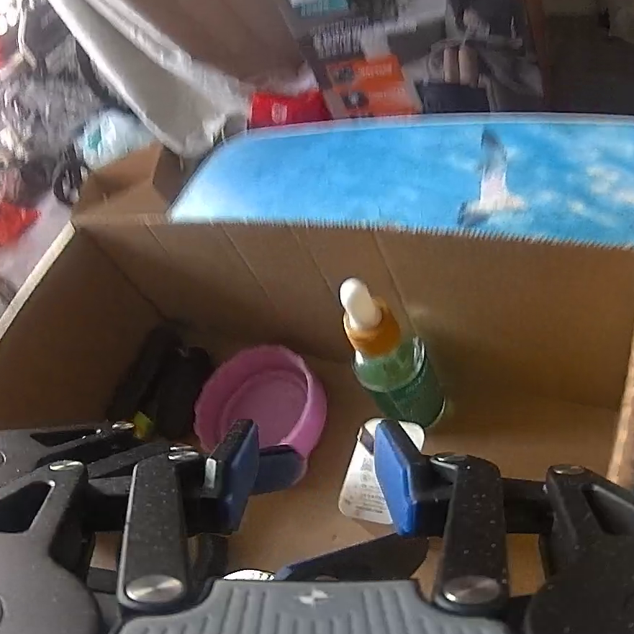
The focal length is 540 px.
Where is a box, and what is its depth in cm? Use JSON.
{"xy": [535, 335], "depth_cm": 21.0}
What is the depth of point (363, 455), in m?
0.224
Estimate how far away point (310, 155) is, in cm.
46.2
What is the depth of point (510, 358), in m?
0.232
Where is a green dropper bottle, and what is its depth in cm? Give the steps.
Pixel: (391, 364)
Opposite edges: (356, 376), (412, 335)
Span in the image = √((412 - 356)² + (376 - 335)²) = 69 px
Real span ≈ 3.1 cm
Depth = focal length × real span / span in the image = 540 × 3.1 / 69 = 24.3 cm
